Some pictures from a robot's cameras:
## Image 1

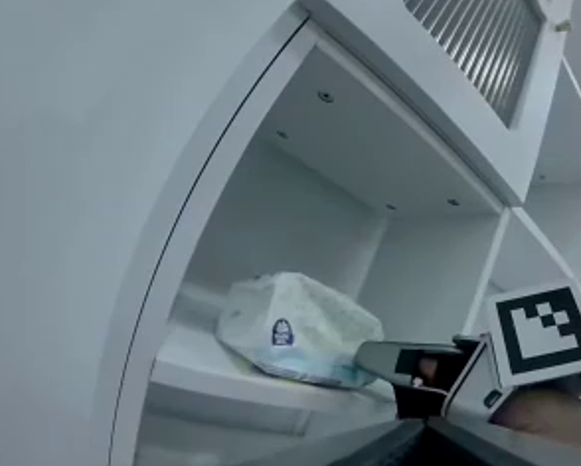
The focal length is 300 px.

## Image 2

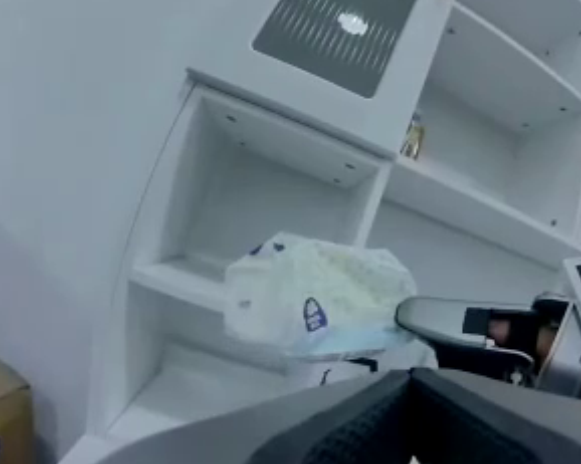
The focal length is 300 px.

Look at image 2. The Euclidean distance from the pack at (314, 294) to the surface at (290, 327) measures 2.9cm.
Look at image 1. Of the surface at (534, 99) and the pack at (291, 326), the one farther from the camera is the surface at (534, 99).
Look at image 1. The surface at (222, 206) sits 41.8cm from the camera.
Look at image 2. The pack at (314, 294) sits 22.1cm from the camera.
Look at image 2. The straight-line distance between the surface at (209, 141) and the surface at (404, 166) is 30.7cm.
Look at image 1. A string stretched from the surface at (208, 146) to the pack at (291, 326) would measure 13.4cm.
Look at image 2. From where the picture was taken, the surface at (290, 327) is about 21.3cm away.
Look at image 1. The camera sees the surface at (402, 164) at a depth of 30.1cm.
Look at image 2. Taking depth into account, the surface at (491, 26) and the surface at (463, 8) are 6.3cm apart.
